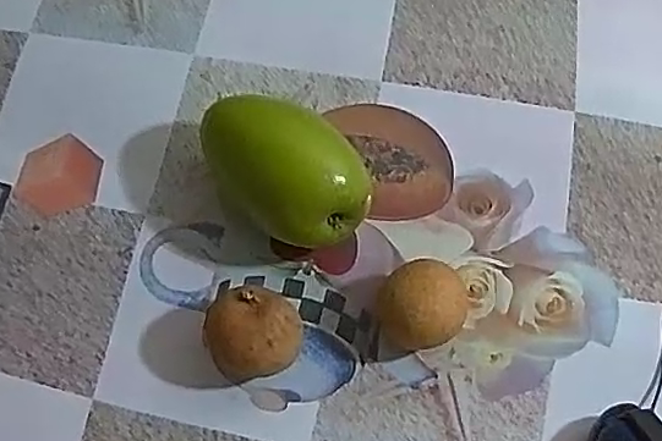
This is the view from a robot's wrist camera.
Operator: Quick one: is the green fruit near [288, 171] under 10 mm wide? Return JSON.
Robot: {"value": false}
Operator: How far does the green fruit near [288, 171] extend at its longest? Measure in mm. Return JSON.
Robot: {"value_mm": 56}
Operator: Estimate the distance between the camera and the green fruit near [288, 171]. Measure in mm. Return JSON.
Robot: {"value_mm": 207}
